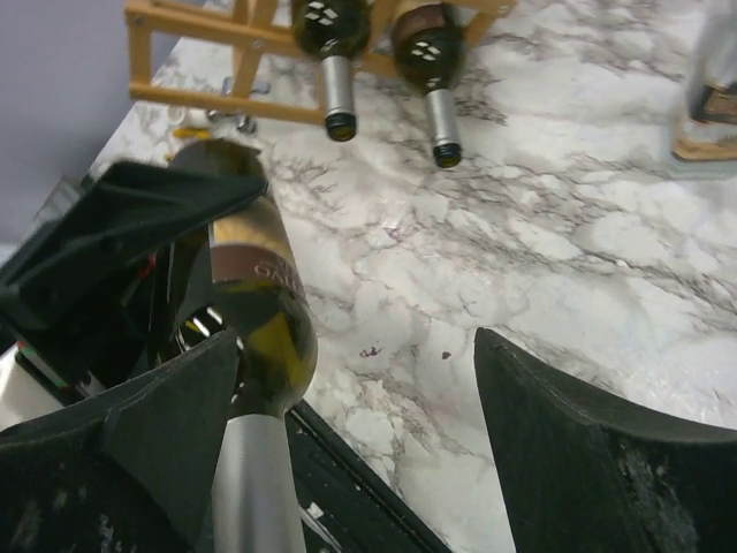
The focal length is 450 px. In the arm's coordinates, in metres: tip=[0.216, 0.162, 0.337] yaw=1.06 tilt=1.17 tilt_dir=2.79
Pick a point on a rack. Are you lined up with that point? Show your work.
Rack: pixel (247, 29)
Where the gripper would land, going straight down: (485, 380)
Error right in the image ≈ -0.172 m
Error up in the image ≈ 0.319 m
Image right, in the arm's axes = (cos(yaw), sin(yaw)) = (cos(1.06), sin(1.06)) = (0.489, 0.872)
Image up, in the arm's axes = (-sin(yaw), cos(yaw)) = (-0.872, 0.489)
Move = error right * image right + error up * image up = -0.172 * (0.489, 0.872) + 0.319 * (-0.872, 0.489) = (-0.362, 0.006) m
New position = tip + move = (0.216, 0.162) + (-0.362, 0.006) = (-0.146, 0.168) m
Length of the move = sqrt((-0.362)^2 + 0.006^2) = 0.362 m
Lined up (within 0.02 m)? 0.362 >= 0.02, so no
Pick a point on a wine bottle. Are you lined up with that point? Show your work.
Wine bottle: pixel (232, 275)
Where the gripper would land, going straight down: (485, 380)
Error right in the image ≈ -0.063 m
Error up in the image ≈ 0.032 m
Image right, in the arm's axes = (cos(yaw), sin(yaw)) = (cos(1.06), sin(1.06)) = (0.489, 0.872)
Image up, in the arm's axes = (-sin(yaw), cos(yaw)) = (-0.872, 0.489)
Move = error right * image right + error up * image up = -0.063 * (0.489, 0.872) + 0.032 * (-0.872, 0.489) = (-0.059, -0.039) m
New position = tip + move = (0.216, 0.162) + (-0.059, -0.039) = (0.157, 0.123) m
Length of the move = sqrt((-0.059)^2 + (-0.039)^2) = 0.071 m
Lined up (within 0.02 m)? 0.071 >= 0.02, so no
